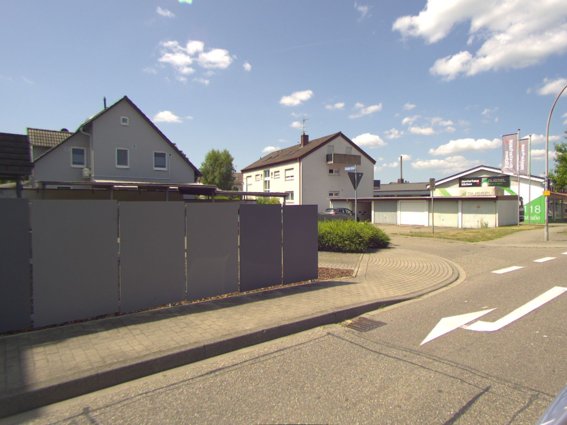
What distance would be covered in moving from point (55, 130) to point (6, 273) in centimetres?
2859

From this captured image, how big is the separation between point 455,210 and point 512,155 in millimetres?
5724

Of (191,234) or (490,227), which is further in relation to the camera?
(490,227)

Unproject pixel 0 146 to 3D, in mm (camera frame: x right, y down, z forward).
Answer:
(-9003, -2036, 11515)

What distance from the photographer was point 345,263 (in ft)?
30.1

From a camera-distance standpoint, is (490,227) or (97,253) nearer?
(97,253)

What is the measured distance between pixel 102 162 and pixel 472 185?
3169cm

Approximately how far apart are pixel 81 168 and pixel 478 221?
98.2ft

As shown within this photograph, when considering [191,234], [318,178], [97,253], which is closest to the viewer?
[97,253]

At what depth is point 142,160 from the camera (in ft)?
88.2

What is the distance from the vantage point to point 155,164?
3156 centimetres

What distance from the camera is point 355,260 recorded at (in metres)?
9.77

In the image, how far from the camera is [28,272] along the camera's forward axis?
159 inches

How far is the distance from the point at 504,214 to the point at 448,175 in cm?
1719

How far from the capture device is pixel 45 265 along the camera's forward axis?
4.14m

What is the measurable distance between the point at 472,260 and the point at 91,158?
24.5 metres

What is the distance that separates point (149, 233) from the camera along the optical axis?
486 centimetres

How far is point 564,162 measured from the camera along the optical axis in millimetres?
24466

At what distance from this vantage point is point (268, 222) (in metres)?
6.11

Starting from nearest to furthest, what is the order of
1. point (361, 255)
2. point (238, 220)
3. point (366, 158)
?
point (238, 220) → point (361, 255) → point (366, 158)

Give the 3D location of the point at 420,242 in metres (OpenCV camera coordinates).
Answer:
(6.26, 1.32, 15.89)

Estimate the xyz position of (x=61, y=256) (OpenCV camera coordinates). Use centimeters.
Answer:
(-260, 49, 424)

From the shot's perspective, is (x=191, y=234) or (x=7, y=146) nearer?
(x=191, y=234)
